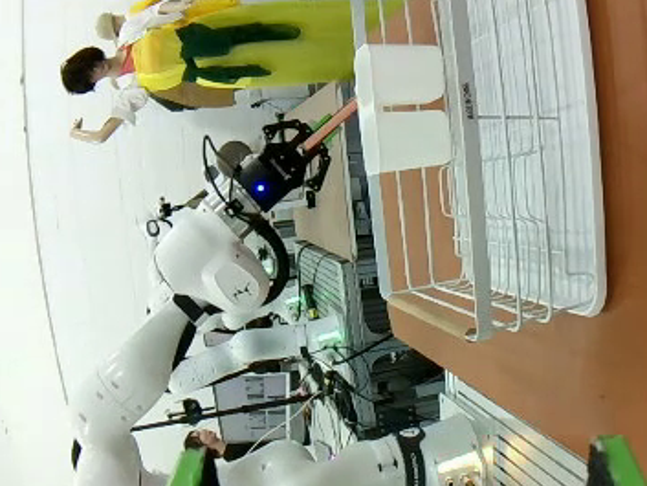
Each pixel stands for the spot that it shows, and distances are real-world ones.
Distance from pixel (x=389, y=420) to pixel (x=512, y=477)?
Answer:
1.4 m
How far from pixel (x=70, y=125) is pixel (x=41, y=99)?
Answer:
0.3 m
If you measured from the camera, would pixel (x=41, y=99) or pixel (x=512, y=477) be closer?
Answer:
pixel (x=512, y=477)
What depth does the camera see pixel (x=354, y=219) at?
Answer:
2.0 m
Roughly how far is pixel (x=354, y=219) from pixel (x=0, y=219) in the actual scene?
Answer:
3.2 m
Pixel (x=349, y=213) nearer to the lens than pixel (x=0, y=219)?
Answer:
yes
Can you tell if pixel (x=70, y=125) is more than 6 m away from the camera?
Answer:
no
Given 5 m, is pixel (x=389, y=420) nearer the camera than that?
Answer:
yes
